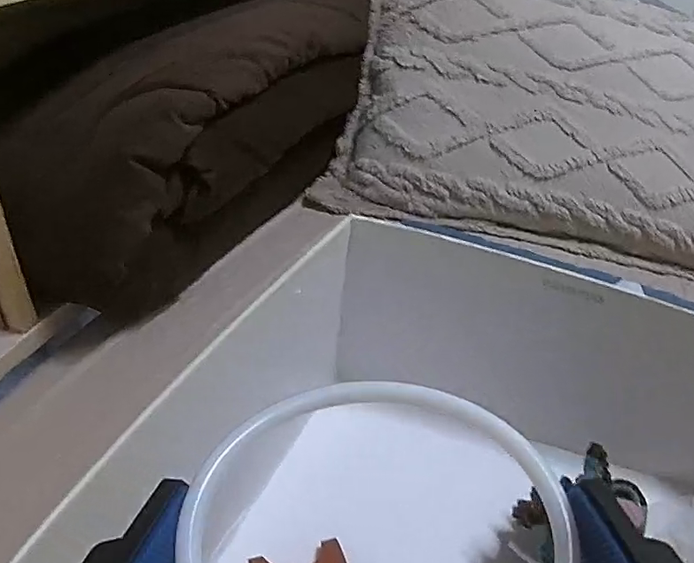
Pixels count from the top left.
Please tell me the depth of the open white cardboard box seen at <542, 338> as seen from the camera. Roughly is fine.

It's roughly 281 mm from the lens.

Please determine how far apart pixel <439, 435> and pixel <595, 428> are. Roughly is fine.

About 95 mm apart.

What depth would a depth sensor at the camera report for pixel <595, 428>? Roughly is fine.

291 mm, roughly.

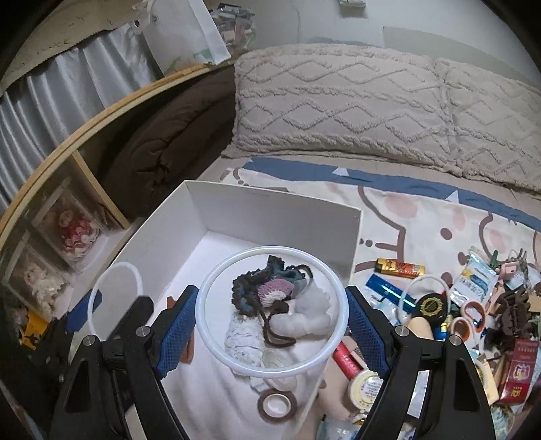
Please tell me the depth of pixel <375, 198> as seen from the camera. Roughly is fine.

It's roughly 343 mm from the lens.

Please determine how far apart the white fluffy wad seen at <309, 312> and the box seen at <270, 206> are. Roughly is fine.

About 139 mm apart.

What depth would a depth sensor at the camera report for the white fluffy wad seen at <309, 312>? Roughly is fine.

224 mm, roughly.

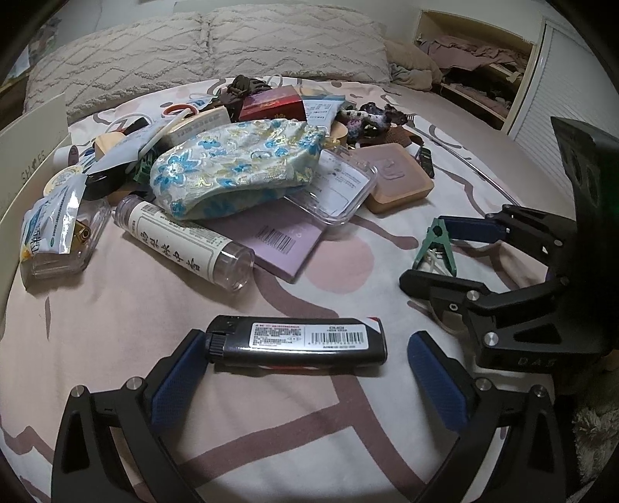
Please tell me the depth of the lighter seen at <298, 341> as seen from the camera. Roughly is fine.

It's roughly 96 mm from the lens.

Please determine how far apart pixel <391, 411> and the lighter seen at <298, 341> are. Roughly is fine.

About 53 mm apart.

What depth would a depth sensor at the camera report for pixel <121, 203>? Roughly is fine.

122 mm, roughly.

